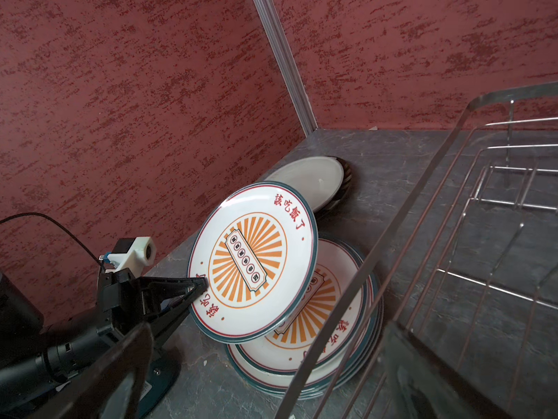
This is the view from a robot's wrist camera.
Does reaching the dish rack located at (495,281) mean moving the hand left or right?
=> right
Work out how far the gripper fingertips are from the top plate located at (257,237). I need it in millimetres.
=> 200
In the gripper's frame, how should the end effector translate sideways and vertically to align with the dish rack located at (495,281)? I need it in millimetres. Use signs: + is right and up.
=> [236, -85]
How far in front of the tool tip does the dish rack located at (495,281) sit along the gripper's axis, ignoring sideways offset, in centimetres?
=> 11.5
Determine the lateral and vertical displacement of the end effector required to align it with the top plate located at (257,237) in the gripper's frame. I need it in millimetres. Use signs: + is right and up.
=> [-5, -80]
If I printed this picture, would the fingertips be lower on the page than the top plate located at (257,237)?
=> yes
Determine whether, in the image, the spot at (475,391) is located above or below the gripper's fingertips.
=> below
